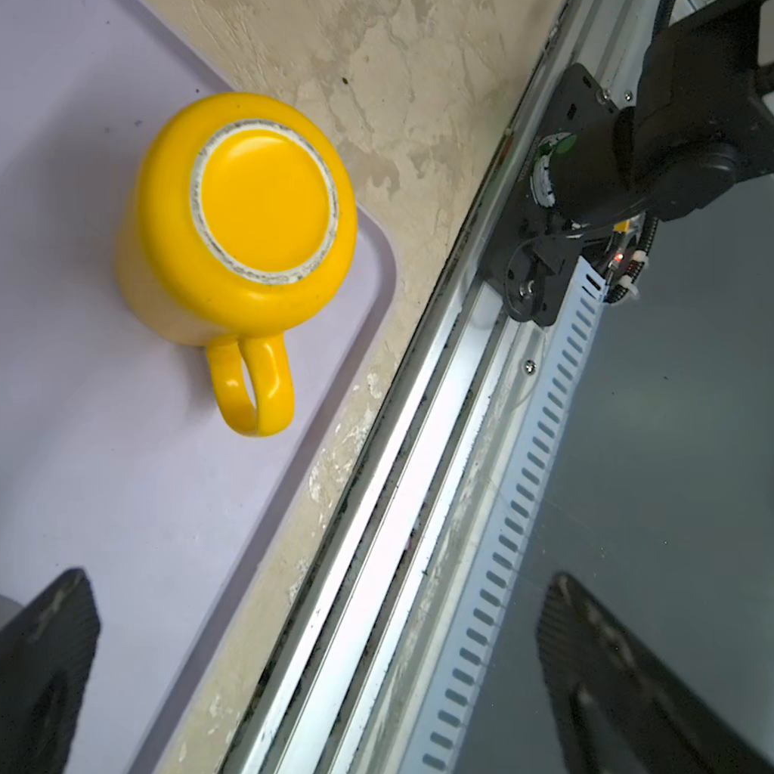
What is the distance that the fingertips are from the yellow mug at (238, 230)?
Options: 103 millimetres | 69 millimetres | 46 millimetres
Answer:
103 millimetres
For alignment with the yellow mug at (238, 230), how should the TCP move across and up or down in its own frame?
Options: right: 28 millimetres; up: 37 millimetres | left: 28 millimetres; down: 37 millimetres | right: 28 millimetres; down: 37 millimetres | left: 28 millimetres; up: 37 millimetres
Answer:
left: 28 millimetres; up: 37 millimetres
